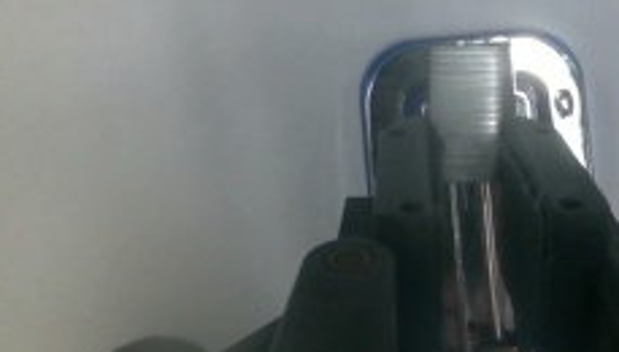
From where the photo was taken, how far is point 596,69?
0.471 ft

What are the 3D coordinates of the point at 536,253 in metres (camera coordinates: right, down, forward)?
(0.030, 0.010, 0.074)

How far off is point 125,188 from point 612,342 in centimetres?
14.2

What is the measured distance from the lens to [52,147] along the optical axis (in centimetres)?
18.1

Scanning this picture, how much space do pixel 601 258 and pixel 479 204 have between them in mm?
33

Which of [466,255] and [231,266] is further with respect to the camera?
[231,266]

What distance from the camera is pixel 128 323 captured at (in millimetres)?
178

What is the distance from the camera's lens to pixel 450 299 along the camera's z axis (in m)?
0.114

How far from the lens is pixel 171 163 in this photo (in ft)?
0.567

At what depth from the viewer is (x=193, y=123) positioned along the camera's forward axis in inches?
6.72

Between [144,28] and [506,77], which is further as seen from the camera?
[144,28]

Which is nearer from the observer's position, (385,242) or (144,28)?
(385,242)

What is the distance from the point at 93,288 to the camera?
0.590 ft

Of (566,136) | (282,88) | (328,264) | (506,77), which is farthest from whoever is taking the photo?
(282,88)

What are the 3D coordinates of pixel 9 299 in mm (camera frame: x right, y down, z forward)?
(-83, 34, 186)

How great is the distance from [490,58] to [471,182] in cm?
2.1

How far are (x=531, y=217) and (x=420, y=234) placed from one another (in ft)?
0.052

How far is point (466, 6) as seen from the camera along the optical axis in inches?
5.93

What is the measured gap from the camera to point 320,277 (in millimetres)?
69

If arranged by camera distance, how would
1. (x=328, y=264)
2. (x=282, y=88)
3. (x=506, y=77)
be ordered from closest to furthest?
(x=328, y=264) < (x=506, y=77) < (x=282, y=88)

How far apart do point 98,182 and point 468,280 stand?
0.372 ft

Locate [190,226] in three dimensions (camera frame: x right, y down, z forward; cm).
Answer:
(-3.2, 1.3, 17.2)

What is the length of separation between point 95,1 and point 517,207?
14.1cm
